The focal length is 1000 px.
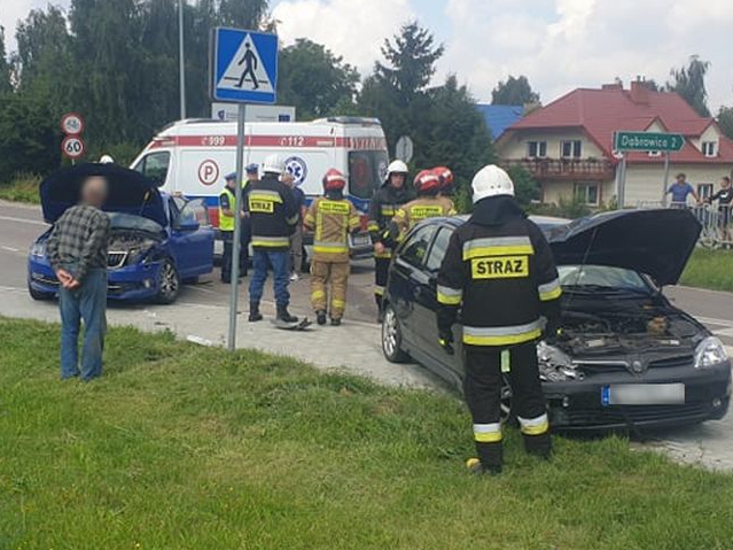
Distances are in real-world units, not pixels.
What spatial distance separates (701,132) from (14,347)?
63043 mm

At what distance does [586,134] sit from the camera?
64.1 m

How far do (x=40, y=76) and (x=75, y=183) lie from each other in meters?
40.5

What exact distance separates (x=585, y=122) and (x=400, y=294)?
57413 mm

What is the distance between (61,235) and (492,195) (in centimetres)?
404

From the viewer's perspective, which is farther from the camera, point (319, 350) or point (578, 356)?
point (319, 350)

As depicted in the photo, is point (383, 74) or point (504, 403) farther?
point (383, 74)

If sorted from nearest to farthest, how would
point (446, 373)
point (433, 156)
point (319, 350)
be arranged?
1. point (446, 373)
2. point (319, 350)
3. point (433, 156)

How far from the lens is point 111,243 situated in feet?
42.9

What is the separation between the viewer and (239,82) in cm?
891

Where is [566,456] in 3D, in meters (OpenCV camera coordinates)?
(1.28, 1.16, 6.42)

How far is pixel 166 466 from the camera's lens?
601 centimetres

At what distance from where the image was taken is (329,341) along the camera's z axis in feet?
36.2

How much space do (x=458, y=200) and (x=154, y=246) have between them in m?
18.1

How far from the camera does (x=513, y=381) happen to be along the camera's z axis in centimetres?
637

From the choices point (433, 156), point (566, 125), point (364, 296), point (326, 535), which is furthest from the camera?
point (566, 125)

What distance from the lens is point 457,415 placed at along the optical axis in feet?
24.0

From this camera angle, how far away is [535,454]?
639cm

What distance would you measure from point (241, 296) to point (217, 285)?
1.13 meters

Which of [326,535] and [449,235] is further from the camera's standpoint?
[449,235]

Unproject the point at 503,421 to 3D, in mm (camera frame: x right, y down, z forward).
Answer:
(950, 1025, 6968)

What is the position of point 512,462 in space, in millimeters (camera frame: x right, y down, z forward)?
(922, 1187, 6327)

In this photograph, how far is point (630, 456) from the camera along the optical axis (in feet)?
20.9
